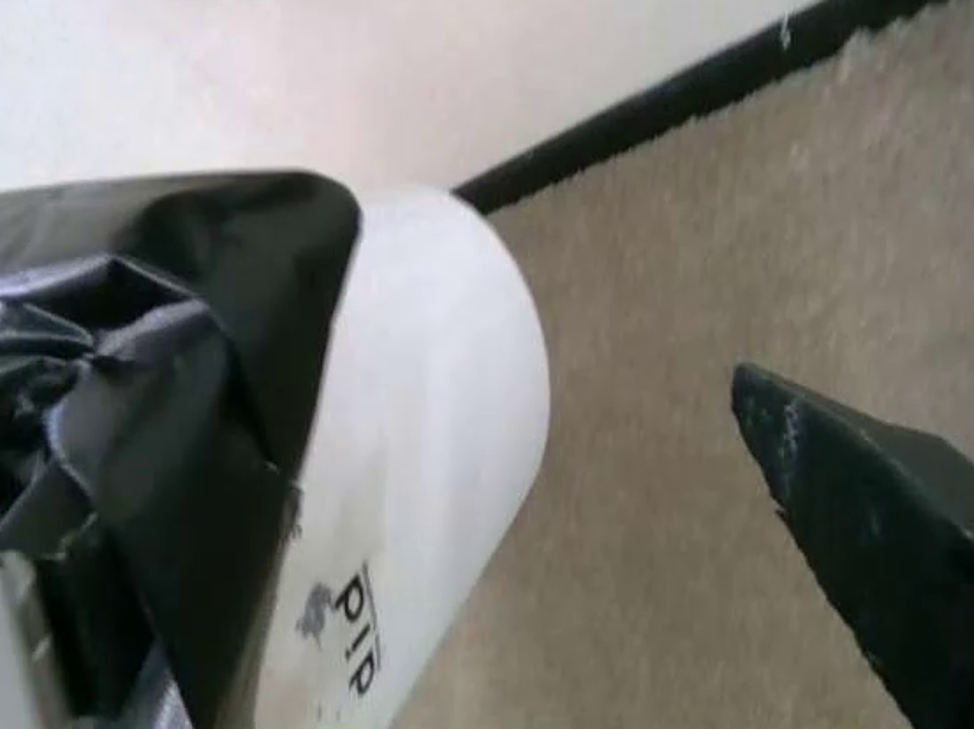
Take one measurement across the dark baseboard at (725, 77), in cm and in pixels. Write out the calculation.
True size ~ 4.4 cm
Edge pixels: (715, 56), (736, 101)
Size in the image = sqrt((736 - 715)**2 + (101 - 56)**2) = 50 px
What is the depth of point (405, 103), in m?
0.570
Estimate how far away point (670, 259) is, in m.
0.550
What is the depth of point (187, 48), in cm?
51.8
